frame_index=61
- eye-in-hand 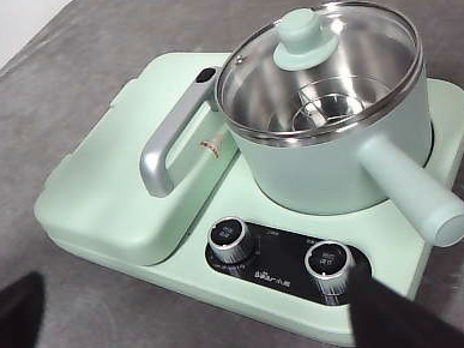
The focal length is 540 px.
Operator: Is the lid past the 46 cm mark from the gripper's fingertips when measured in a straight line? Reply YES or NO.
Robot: NO
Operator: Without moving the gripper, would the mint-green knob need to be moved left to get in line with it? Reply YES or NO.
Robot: YES
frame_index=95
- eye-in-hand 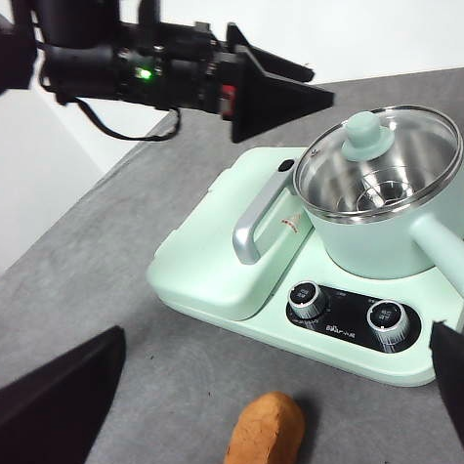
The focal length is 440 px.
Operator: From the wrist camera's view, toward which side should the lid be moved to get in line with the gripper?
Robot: left
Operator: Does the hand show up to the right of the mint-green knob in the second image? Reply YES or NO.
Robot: NO
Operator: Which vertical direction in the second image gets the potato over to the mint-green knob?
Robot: up
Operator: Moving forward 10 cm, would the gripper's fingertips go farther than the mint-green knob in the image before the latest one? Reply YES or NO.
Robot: NO
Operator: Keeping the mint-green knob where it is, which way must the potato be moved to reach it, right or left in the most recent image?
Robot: right
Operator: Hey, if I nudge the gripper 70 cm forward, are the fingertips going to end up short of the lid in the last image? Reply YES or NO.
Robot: NO
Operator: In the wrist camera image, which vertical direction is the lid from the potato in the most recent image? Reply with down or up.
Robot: up
